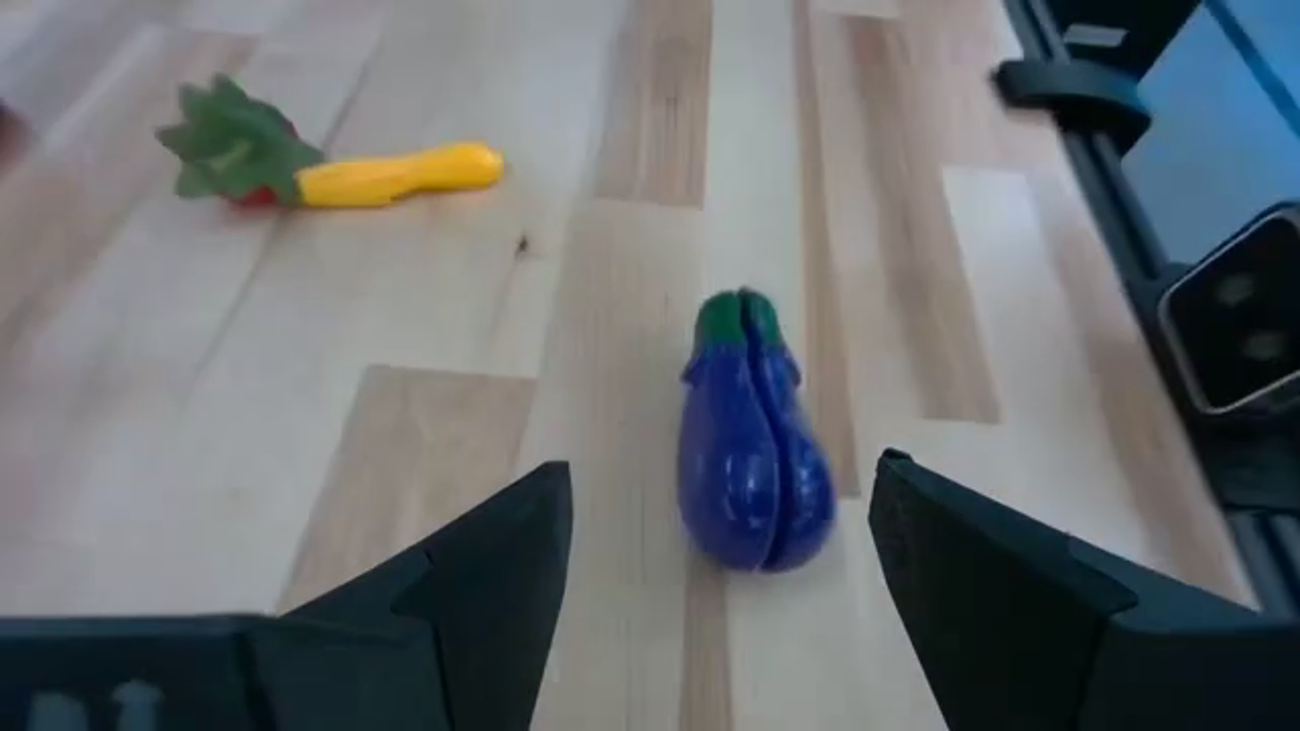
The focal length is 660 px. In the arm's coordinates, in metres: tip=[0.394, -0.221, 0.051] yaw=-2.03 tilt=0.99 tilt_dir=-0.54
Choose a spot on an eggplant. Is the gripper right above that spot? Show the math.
Eggplant: at (754, 455)
Where the gripper would land: (673, 590)
Offset right in the picture ~ 0.013 m
Offset up in the picture ~ 0.017 m
Picture right, in the arm's axes = (cos(yaw), sin(yaw)) = (cos(-2.03), sin(-2.03)) = (-0.443, -0.896)
Picture up, in the arm's axes = (-sin(yaw), cos(yaw)) = (0.896, -0.443)
Move = offset right * picture right + offset up * picture up = 0.013 * (-0.443, -0.896) + 0.017 * (0.896, -0.443) = (0.009, -0.019) m
New position = tip + move = (0.394, -0.221) + (0.009, -0.019) = (0.403, -0.240) m
Distance to move = sqrt(0.009**2 + (-0.019)**2) = 0.021 m
Lined up (within 0.02 m)? 0.021 >= 0.02, so no
